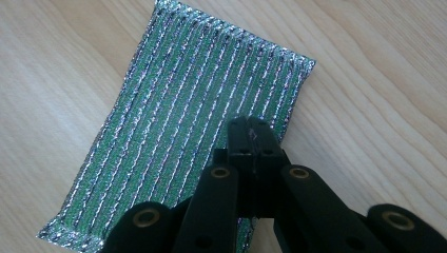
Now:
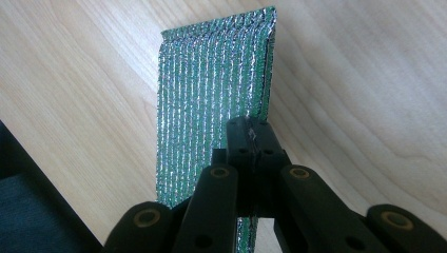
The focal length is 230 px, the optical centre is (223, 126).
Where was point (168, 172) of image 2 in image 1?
hidden
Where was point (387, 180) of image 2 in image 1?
out of view
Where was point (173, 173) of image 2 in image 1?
hidden
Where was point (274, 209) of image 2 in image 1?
on the gripper
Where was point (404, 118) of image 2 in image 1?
out of view
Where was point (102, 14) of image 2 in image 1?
out of view
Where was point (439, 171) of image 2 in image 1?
out of view
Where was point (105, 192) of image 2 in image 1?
out of view
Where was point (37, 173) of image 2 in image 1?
out of view
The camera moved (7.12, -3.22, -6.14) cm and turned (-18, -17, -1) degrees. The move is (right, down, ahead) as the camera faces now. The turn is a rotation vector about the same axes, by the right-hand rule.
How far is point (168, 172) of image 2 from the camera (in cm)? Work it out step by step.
Match in image 1: hidden, so can't triangulate
Estimated depth ≈ 17.7 cm
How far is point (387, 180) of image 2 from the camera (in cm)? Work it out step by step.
Match in image 1: out of view, so can't triangulate
Estimated depth ≈ 15.2 cm
